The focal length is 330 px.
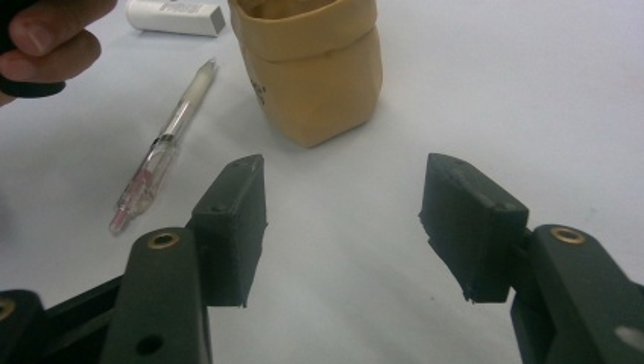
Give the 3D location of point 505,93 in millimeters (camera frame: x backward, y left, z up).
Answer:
(-194, -108, 52)

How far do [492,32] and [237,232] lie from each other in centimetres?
23.8

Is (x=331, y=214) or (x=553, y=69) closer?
(x=331, y=214)

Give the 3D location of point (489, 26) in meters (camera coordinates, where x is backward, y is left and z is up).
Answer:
(-0.234, -0.120, 0.111)

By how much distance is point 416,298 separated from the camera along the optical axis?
134 mm

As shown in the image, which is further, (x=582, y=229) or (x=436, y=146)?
(x=436, y=146)

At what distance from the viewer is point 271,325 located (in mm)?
136

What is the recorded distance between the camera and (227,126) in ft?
0.70

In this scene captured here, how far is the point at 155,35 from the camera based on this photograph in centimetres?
30.2

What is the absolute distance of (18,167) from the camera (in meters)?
0.22

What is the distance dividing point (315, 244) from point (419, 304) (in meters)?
0.05

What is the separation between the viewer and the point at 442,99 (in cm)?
19.8

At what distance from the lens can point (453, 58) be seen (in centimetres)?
22.0

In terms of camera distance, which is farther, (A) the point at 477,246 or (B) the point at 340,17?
(B) the point at 340,17

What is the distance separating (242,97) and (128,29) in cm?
18.4

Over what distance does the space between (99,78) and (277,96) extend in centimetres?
20.1

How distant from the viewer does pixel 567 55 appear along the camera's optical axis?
8.05 inches

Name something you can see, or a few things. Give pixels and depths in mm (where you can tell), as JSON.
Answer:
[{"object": "white block", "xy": [175, 14]}, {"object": "clear pen", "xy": [164, 147]}, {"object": "cup", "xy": [312, 69], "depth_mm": 148}]
